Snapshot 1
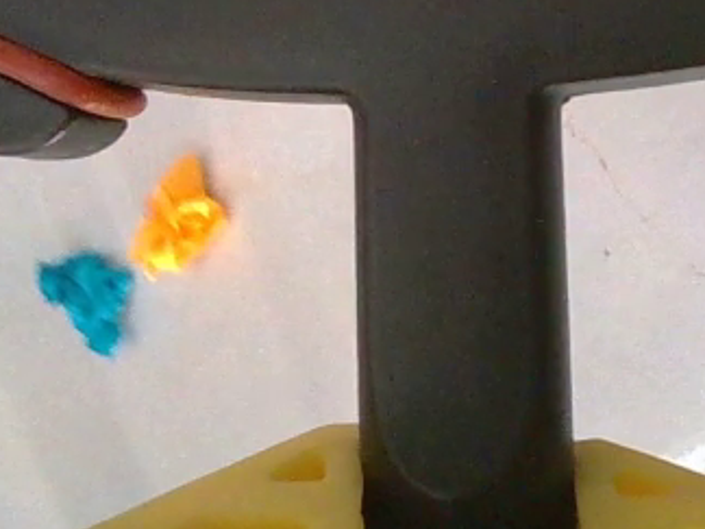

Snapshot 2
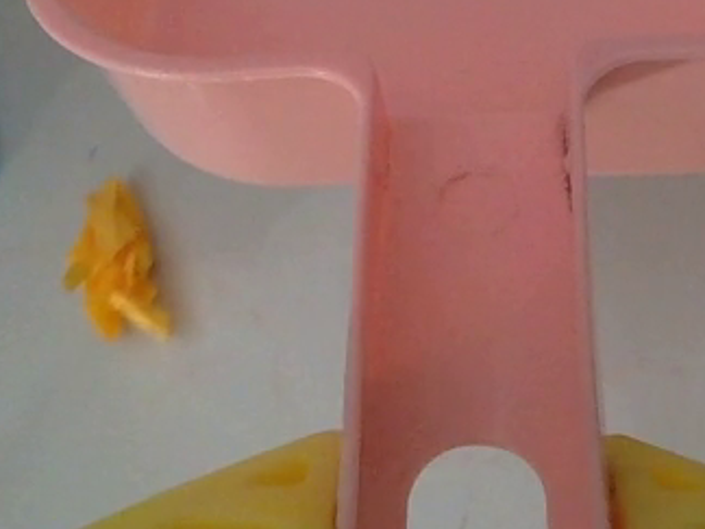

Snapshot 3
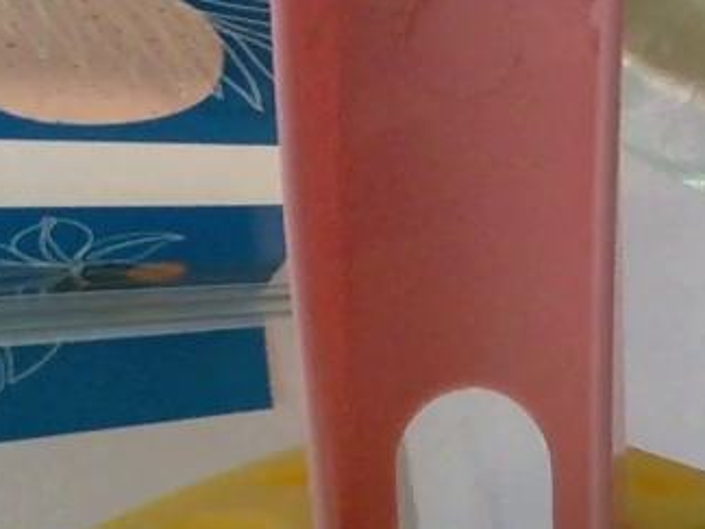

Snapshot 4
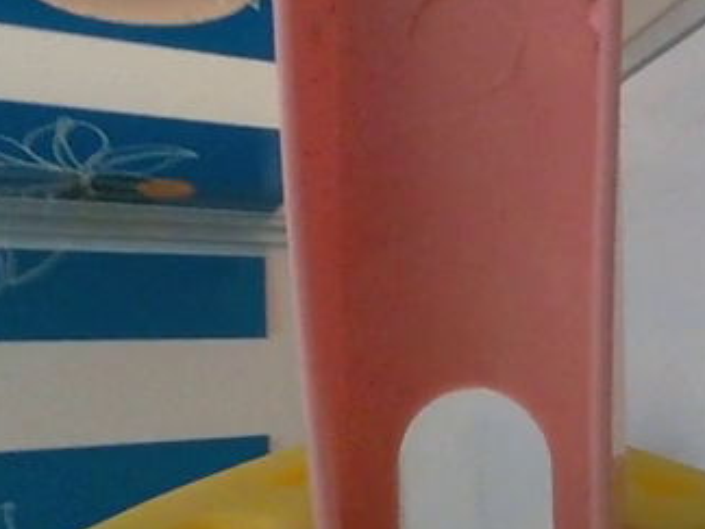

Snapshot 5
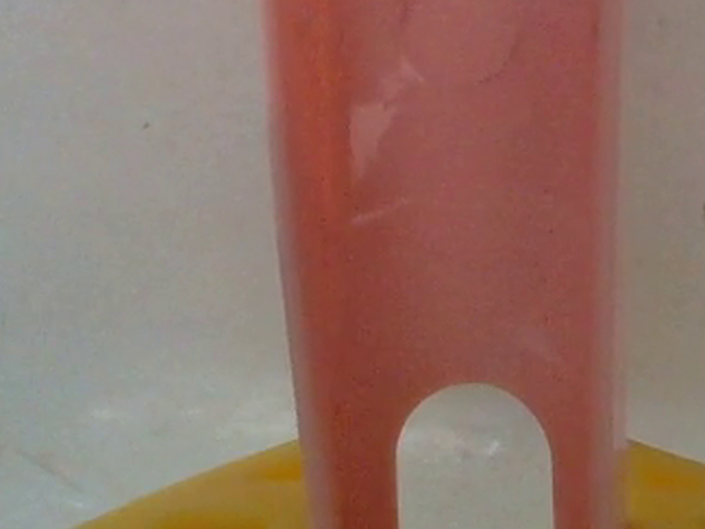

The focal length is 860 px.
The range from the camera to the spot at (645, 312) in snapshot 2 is 24.3 cm.
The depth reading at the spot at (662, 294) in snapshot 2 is 24.2 cm.
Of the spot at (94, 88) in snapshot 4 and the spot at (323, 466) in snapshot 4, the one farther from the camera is the spot at (94, 88) in snapshot 4.
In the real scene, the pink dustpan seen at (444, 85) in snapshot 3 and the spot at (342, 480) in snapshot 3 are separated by 3.4 cm, point to point.
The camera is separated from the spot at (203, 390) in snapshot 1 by 41.1 cm.
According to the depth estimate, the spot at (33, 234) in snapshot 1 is 44.1 cm from the camera.
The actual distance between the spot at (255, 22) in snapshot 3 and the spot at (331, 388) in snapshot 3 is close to 47.1 cm.
